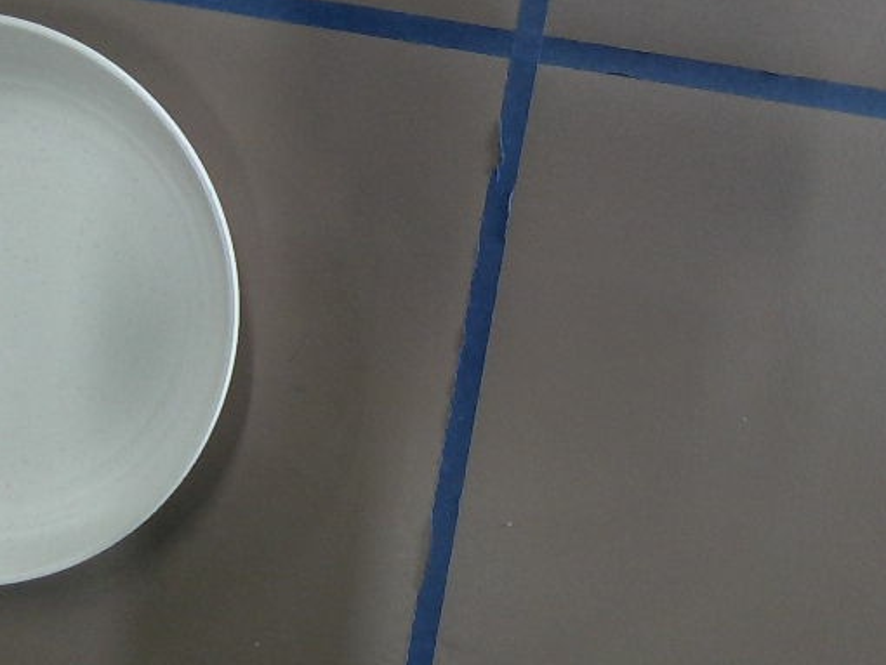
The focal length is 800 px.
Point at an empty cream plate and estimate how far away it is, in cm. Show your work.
Location: (42, 301)
Opposite edges: (71, 39), (71, 566)
Apparent span = 566 - 39 = 527 px
True span ≈ 19.2 cm
Distance = focal length · true span / apparent span = 800 · 19.2 / 527 = 29.1 cm
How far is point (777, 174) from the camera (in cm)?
29.7
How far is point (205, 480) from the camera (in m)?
0.312
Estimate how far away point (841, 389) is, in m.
0.301
